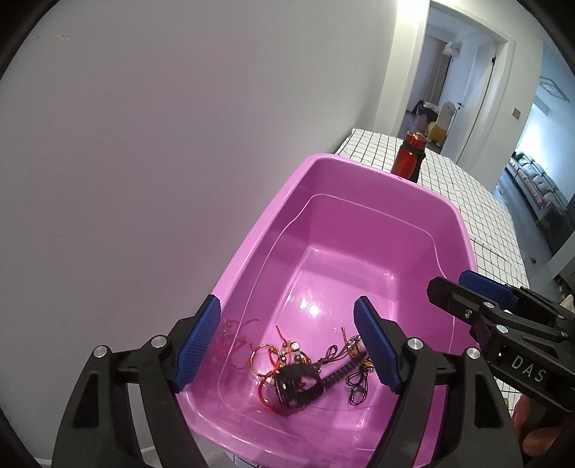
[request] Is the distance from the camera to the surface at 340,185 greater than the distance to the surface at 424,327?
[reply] Yep.
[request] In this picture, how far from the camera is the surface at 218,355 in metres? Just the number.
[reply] 0.161
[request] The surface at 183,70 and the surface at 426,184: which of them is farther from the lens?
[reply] surface at 426,184
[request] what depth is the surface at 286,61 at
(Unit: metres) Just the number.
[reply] 0.243
